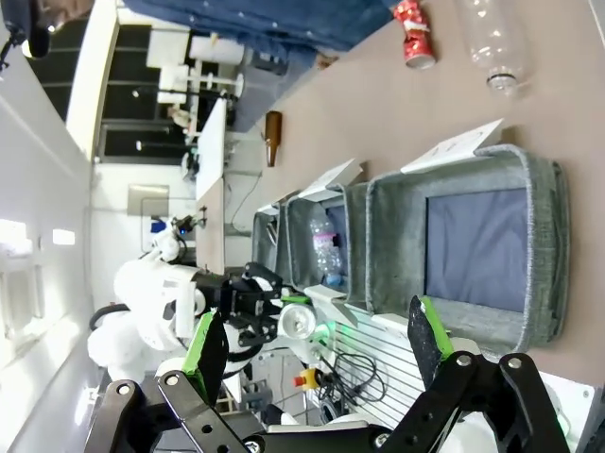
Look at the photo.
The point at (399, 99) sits 60 centimeters from the camera.
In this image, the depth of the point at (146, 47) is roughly 538 centimeters.
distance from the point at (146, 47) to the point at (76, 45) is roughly 140 centimeters
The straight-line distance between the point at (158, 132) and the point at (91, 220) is 195 centimeters.
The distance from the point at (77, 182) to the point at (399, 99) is 514 centimeters.
